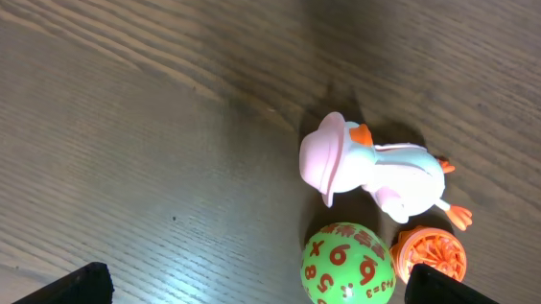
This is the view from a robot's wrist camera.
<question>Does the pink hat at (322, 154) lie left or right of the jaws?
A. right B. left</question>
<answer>A</answer>
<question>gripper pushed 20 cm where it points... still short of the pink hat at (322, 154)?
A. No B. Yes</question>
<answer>A</answer>
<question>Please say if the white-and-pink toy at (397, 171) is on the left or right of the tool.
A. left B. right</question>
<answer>B</answer>
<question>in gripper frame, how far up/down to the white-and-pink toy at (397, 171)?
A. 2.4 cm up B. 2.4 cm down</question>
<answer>B</answer>
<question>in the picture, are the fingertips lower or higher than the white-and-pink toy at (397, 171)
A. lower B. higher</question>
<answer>A</answer>
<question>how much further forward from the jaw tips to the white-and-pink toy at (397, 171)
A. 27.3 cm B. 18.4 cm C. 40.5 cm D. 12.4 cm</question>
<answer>D</answer>
